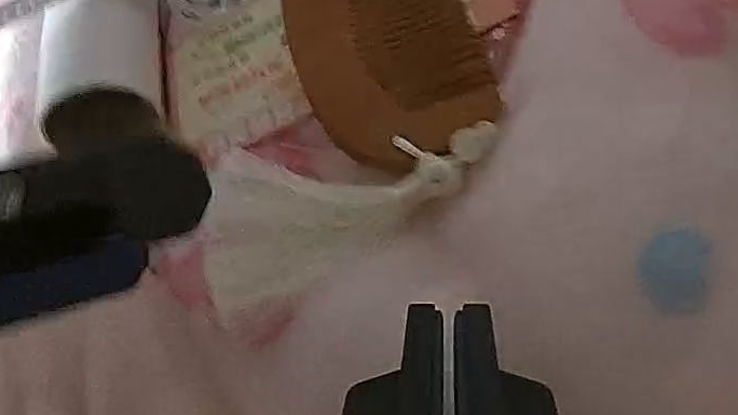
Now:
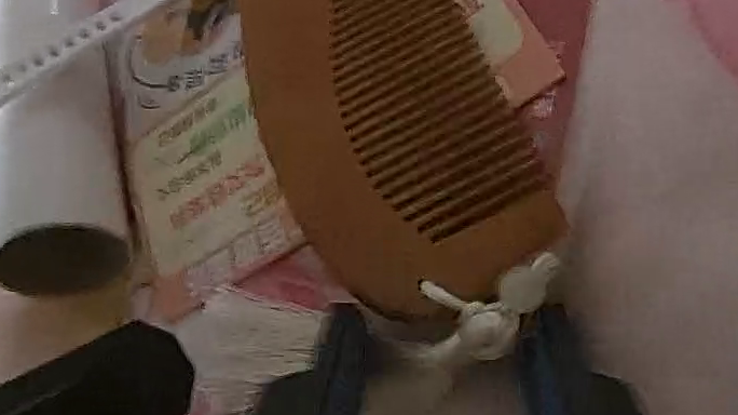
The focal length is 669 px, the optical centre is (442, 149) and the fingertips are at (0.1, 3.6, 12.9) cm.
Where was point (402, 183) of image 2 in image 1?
[388, 68]
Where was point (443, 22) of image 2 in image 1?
out of view
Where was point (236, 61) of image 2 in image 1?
out of view
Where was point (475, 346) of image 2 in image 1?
[428, 182]
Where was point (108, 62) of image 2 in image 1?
out of view
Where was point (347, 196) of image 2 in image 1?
[346, 76]
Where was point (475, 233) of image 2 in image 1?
[437, 108]
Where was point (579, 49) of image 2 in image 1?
out of view
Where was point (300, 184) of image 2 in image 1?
[312, 70]
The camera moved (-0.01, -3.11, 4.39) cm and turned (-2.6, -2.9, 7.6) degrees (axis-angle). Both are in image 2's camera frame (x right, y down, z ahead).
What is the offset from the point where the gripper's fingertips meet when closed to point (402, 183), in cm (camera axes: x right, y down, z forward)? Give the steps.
Same point in image 1: (388, 68)
Lens distortion: small
Without the rotation = (388, 68) rotated by (2.6, 2.9, -7.6) degrees = (409, 43)
Parallax in y = 43 - 183 = -140 px
Pixels from centre = 43 - 149 = -106 px
Depth = (focal length * move down - pixels from centre * move ahead) / parallax = (669 * (-3.11) - (-106) * 4.39) / (-140) = (-2080.59 - (-465.34)) / (-140) = -1615.25 / (-140) = 11.5 cm
Right of the camera = (x - centre x) * depth / focal length = (402 - 442) * 11.5 / 669 = -0.7 cm
Down from the camera = (y - centre y) * depth / focal length = (183 - 149) * 11.5 / 669 = 0.6 cm
Offset = (right, down, depth) - fingertips = (-0.7, 0.6, 11.5) - (0.1, 3.6, 12.9) = (-0.8, -3.0, -1.4) cm
Between the fingers? no
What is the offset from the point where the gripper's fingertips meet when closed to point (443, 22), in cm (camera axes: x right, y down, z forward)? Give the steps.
Same point in image 1: out of view, so can't triangulate
Estimated depth: about 13.3 cm
Right of the camera = (x - centre x) * depth / focal length = (443 - 442) * 13.3 / 669 = 0.0 cm
Down from the camera = (y - centre y) * depth / focal length = (22 - 149) * 13.3 / 669 = -2.5 cm
Offset = (right, down, depth) - fingertips = (0.0, -2.5, 13.3) - (0.1, 3.6, 12.9) = (-0.1, -6.1, 0.4) cm
Between the fingers? no
